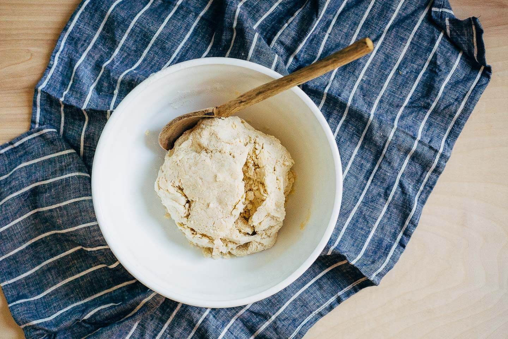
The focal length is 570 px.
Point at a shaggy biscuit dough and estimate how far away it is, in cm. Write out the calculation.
Position in the image: (226, 186)
Edges: (203, 119), (250, 253)
Span in pixels = √((250 - 203)² + (253 - 119)²) = 142 px
Physical span ≈ 15.9 cm
Distance from the camera = focal length · physical span / span in pixels = 570 · 15.9 / 142 = 63.8 cm
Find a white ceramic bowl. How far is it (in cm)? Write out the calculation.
Position in the image: (146, 212)
Edges: (94, 167), (340, 203)
Span in pixels = √((340 - 94)² + (203 - 167)²) = 249 px
Physical span ≈ 28.4 cm
Distance from the camera = focal length · physical span / span in pixels = 570 · 28.4 / 249 = 65.0 cm
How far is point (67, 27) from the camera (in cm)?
70.4
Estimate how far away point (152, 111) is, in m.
0.66
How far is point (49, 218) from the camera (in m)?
0.71
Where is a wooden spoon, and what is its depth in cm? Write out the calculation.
Position in the image: (264, 91)
Edges: (158, 138), (372, 43)
Span in pixels = √((372 - 158)² + (138 - 43)²) = 234 px
Physical span ≈ 23.7 cm
Distance from the camera = focal length · physical span / span in pixels = 570 · 23.7 / 234 = 57.7 cm
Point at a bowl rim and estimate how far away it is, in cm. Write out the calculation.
Position in the image: (103, 154)
Edges: (123, 99), (306, 268)
Span in pixels = √((306 - 123)² + (268 - 99)²) = 249 px
Physical span ≈ 27.1 cm
Distance from the camera = focal length · physical span / span in pixels = 570 · 27.1 / 249 = 62.0 cm
